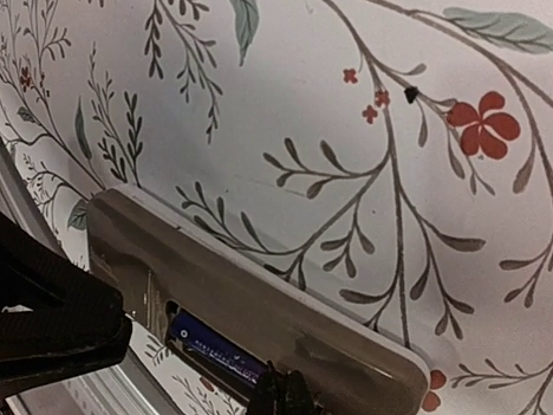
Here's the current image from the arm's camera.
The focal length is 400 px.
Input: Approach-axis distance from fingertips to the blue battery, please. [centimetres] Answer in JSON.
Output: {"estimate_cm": 2.1}
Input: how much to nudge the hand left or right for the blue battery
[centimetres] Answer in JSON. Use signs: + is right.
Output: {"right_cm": -2.7}
